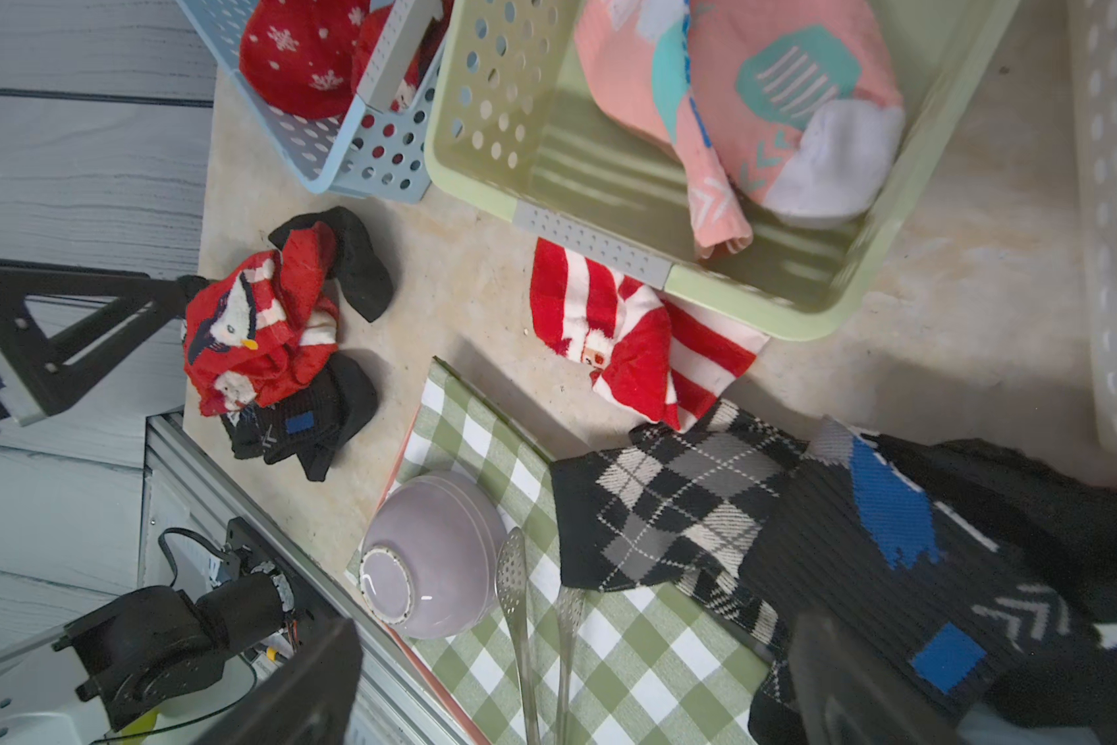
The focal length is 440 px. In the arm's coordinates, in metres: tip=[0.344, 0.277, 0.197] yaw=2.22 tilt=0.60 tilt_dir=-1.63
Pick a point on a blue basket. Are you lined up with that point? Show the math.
Blue basket: at (357, 153)
Spot straight below the gripper: (715, 458)
Offset right in the picture: about -0.198 m
Offset up in the picture: about 0.154 m
Picture right, in the arm's axes = (cos(yaw), sin(yaw)) = (cos(2.22), sin(2.22)) = (-0.605, 0.797)
Picture up, in the arm's axes = (-sin(yaw), cos(yaw)) = (-0.797, -0.605)
Move = offset right * picture right + offset up * picture up = -0.198 * (-0.605, 0.797) + 0.154 * (-0.797, -0.605) = (-0.003, -0.251) m
Goal = tip + move = (0.344, 0.277) + (-0.003, -0.251) = (0.341, 0.026) m
Distance to move = sqrt((-0.003)^2 + (-0.251)^2) = 0.251 m
Lined up (within 0.02 m)? 0.251 >= 0.02, so no
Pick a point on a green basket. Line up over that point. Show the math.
Green basket: at (524, 150)
Spot straight below the gripper: (715, 458)
Offset right in the picture: about -0.118 m
Offset up in the picture: about 0.160 m
Picture right, in the arm's axes = (cos(yaw), sin(yaw)) = (cos(2.22), sin(2.22)) = (-0.605, 0.797)
Picture up, in the arm's axes = (-sin(yaw), cos(yaw)) = (-0.797, -0.605)
Move = offset right * picture right + offset up * picture up = -0.118 * (-0.605, 0.797) + 0.160 * (-0.797, -0.605) = (-0.056, -0.191) m
Goal = tip + move = (0.344, 0.277) + (-0.056, -0.191) = (0.288, 0.086) m
Distance to move = sqrt((-0.056)^2 + (-0.191)^2) = 0.199 m
Lined up already (within 0.02 m)? 0.199 >= 0.02, so no
